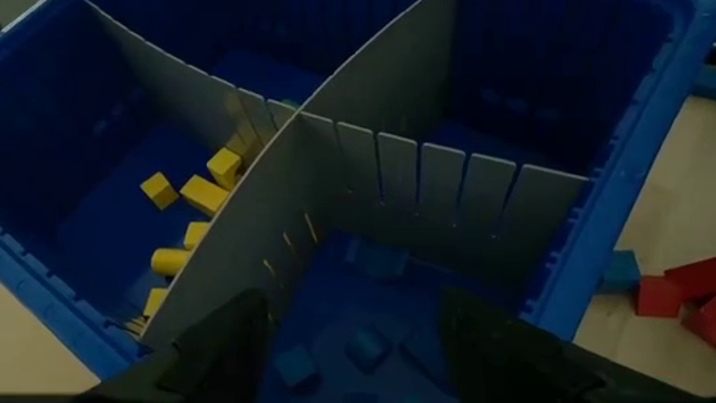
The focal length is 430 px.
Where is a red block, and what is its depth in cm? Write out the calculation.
Pixel: (700, 277)
Edges: (693, 262), (702, 297)
Apparent span = sqrt((702 - 693)^2 + (297 - 262)^2) = 36 px
Real span ≈ 3.1 cm
Depth = focal length * real span / apparent span = 430 * 3.1 / 36 = 37.0 cm
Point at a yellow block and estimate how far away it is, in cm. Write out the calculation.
Pixel: (158, 188)
Edges: (149, 177), (169, 204)
Apparent span = sqrt((169 - 149)^2 + (204 - 177)^2) = 34 px
Real span ≈ 4.1 cm
Depth = focal length * real span / apparent span = 430 * 4.1 / 34 = 51.9 cm
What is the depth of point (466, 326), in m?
0.090
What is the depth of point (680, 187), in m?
0.432
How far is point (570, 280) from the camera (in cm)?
21.7
